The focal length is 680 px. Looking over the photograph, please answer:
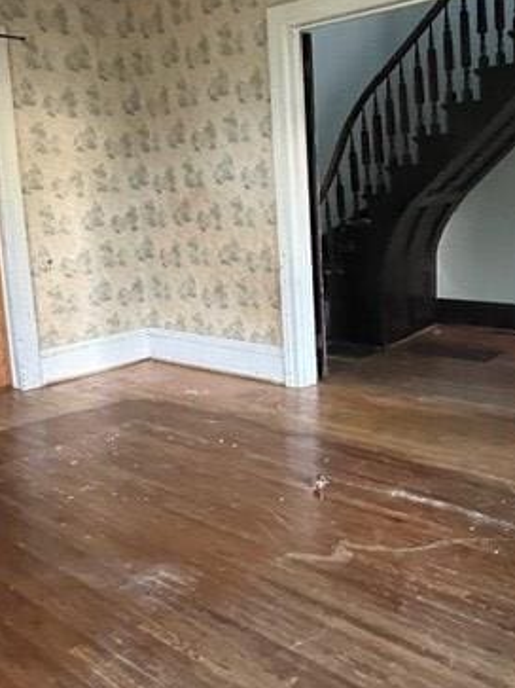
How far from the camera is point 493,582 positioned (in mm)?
2147

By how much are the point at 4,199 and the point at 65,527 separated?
8.25 feet

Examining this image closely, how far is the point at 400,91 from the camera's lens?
4879 mm

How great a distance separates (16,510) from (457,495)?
1797mm

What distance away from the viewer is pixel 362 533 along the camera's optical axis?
2.51 metres

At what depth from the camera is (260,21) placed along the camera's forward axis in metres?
3.96

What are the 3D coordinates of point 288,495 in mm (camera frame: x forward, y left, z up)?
(2859, -134, -621)

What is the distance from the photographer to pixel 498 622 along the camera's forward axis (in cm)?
196

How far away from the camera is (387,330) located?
5251 mm

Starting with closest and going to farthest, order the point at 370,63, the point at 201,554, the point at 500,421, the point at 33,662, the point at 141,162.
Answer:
the point at 33,662
the point at 201,554
the point at 500,421
the point at 141,162
the point at 370,63

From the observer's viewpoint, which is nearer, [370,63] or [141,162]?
[141,162]

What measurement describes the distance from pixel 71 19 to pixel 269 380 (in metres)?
2.79

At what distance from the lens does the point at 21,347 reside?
4637 millimetres

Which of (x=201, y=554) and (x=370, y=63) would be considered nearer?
(x=201, y=554)

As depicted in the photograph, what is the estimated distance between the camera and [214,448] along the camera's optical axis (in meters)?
3.44

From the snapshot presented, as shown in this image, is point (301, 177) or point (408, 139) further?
point (408, 139)

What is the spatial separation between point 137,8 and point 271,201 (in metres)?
1.80

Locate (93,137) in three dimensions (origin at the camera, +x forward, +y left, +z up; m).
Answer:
(4.80, 1.16, 1.47)

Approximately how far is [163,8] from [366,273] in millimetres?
2378

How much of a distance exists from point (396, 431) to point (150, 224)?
2.54 metres

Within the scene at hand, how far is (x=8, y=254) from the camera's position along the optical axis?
14.7 ft

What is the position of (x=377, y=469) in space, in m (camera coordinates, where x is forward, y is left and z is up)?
(3.05, -0.54, -0.55)

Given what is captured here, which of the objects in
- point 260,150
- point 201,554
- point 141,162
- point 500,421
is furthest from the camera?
point 141,162
